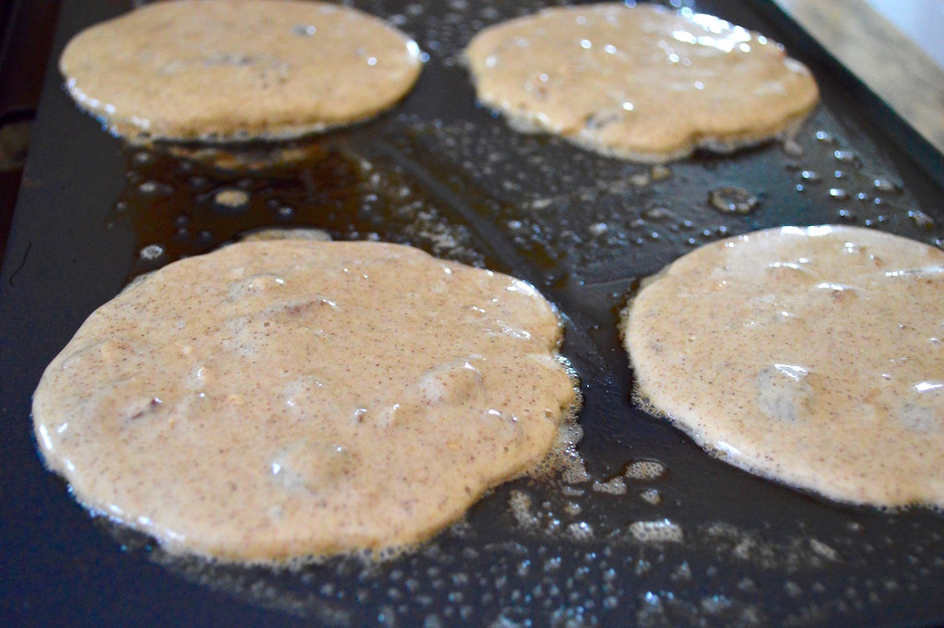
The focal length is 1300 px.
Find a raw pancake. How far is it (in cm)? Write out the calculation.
Location: (305, 398)
Endpoints: (37, 425), (565, 372)
Size in pixels = √((565 − 37)² + (425 − 372)²) = 531 px
Physical size ≈ 11.5 cm
Depth = focal length × physical size ÷ size in pixels = 1300 × 11.5 ÷ 531 = 28.2 cm
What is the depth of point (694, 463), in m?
0.282
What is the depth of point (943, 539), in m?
0.267
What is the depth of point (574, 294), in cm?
32.2
